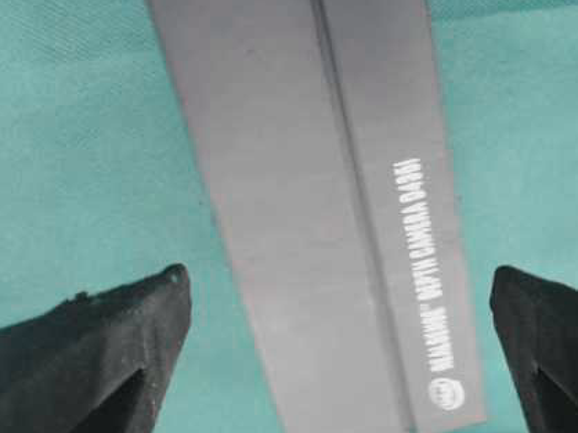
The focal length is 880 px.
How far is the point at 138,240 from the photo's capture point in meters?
0.291

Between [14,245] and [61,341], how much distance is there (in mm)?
178

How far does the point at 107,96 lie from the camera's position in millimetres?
267

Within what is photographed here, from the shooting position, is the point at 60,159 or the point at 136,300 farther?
the point at 60,159

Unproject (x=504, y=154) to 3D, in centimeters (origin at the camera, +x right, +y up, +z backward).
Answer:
(6.8, 2.0, -27.8)

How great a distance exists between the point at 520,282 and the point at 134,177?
0.164m

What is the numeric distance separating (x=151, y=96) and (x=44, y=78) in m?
0.031

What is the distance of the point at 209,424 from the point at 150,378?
0.183m

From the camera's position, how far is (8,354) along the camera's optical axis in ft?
0.373

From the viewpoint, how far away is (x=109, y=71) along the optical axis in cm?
26.3

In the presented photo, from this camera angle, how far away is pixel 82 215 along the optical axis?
0.286m

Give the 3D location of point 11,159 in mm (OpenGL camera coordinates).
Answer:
(-84, 17, -273)

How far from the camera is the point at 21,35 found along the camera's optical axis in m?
0.253

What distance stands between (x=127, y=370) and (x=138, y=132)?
0.148 metres

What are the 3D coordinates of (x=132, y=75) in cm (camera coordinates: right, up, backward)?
(-4.6, 4.2, -26.4)

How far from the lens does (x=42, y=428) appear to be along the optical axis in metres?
0.106

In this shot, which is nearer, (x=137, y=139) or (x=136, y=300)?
(x=136, y=300)

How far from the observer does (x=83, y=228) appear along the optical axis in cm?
28.8

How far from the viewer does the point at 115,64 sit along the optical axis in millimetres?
262

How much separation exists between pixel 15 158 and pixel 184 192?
0.171ft
